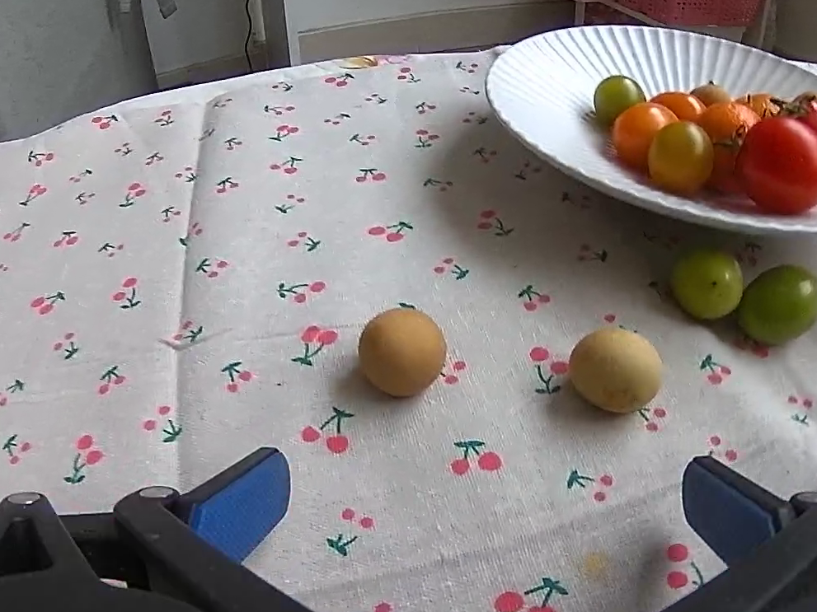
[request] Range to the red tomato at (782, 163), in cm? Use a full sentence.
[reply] Along the camera's viewing axis, the red tomato at (782, 163) is 21.2 cm out.
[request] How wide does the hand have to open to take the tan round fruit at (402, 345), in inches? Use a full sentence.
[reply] The real width of the tan round fruit at (402, 345) is roughly 1.0 in.
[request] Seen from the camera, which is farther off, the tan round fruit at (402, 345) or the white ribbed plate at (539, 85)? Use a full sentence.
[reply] Comparing the white ribbed plate at (539, 85) and the tan round fruit at (402, 345), the more distant object is the white ribbed plate.
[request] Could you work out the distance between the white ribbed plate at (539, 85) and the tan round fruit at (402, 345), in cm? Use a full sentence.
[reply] Measured in 3D, the distance from the white ribbed plate at (539, 85) to the tan round fruit at (402, 345) is 17.5 cm.
